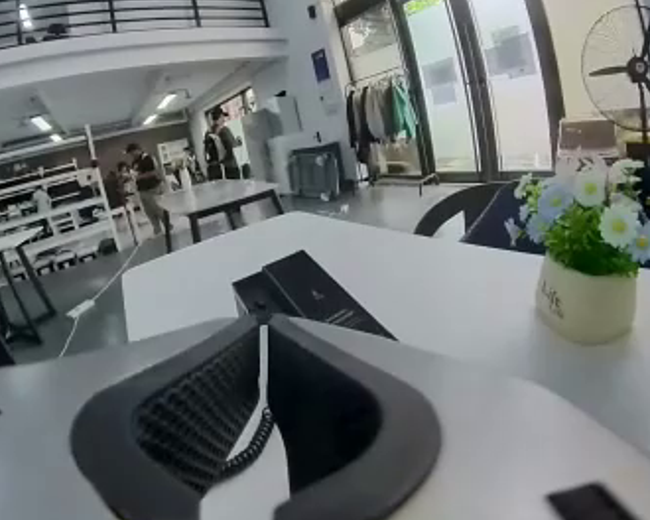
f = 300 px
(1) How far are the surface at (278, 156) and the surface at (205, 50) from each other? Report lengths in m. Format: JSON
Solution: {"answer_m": 2.033}
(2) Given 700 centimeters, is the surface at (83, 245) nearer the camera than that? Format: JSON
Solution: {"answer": true}
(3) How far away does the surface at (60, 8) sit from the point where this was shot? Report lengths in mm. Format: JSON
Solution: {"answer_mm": 2047}
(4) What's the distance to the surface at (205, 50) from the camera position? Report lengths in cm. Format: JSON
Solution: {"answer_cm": 323.7}
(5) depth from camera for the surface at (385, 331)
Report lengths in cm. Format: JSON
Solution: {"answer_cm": 35.5}
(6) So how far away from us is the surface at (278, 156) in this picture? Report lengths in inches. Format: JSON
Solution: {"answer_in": 179.9}
